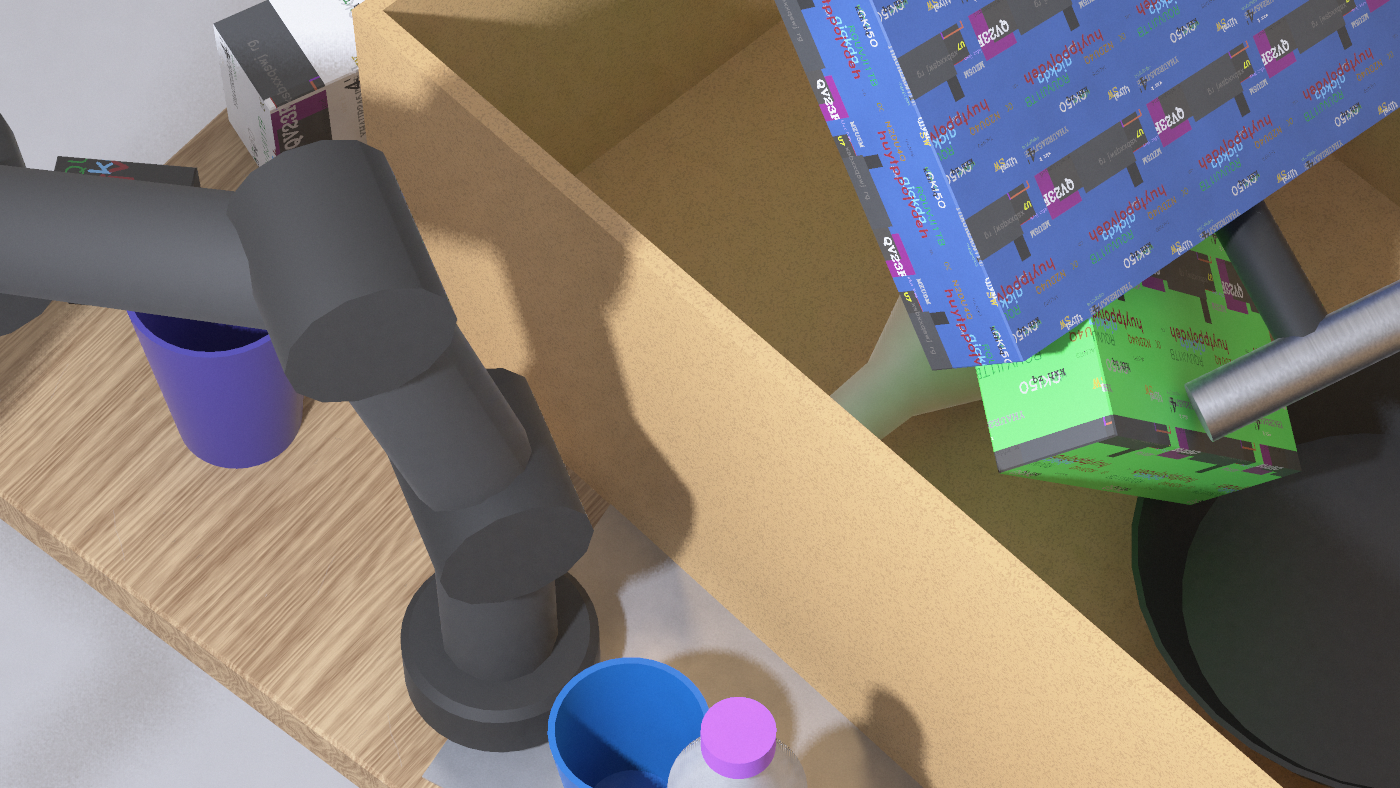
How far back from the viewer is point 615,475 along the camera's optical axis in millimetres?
1772

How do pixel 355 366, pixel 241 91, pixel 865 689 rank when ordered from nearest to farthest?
pixel 355 366, pixel 865 689, pixel 241 91

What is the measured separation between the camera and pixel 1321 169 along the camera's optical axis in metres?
1.901

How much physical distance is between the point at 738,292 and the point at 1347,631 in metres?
0.331

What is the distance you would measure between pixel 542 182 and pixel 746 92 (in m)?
0.312

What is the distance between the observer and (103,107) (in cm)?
301.1

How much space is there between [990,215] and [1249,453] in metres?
0.204

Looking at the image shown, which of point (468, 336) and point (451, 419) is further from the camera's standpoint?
point (468, 336)

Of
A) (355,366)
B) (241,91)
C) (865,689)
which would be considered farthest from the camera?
(241,91)

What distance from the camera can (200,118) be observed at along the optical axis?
9.859ft

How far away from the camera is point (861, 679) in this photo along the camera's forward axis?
1.697 metres

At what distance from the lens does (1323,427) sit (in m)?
1.808

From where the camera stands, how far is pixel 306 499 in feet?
5.907

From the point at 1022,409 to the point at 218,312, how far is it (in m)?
0.341

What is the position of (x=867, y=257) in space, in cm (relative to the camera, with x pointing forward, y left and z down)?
(187.2, -8.0, -6.5)

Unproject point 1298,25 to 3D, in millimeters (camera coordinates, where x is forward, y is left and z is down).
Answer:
(1666, -255, -157)

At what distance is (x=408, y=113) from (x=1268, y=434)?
402mm

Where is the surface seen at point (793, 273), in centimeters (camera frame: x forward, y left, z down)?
(186.7, -4.5, -5.8)

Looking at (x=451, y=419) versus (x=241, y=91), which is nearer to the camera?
(x=451, y=419)

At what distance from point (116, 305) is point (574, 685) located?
0.274m

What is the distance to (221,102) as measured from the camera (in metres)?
3.013

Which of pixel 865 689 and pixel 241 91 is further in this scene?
pixel 241 91

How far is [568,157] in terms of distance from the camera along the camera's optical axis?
188.2 centimetres
